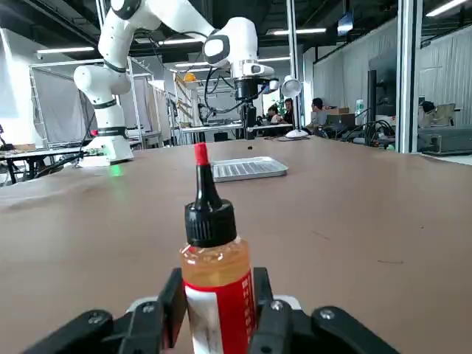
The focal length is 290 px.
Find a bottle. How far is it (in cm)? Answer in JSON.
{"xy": [217, 276], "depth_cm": 11.4}
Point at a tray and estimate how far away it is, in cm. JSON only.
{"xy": [262, 169], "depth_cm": 72.3}
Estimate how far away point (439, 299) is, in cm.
20.4
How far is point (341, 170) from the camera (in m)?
0.662
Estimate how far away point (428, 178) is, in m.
0.533
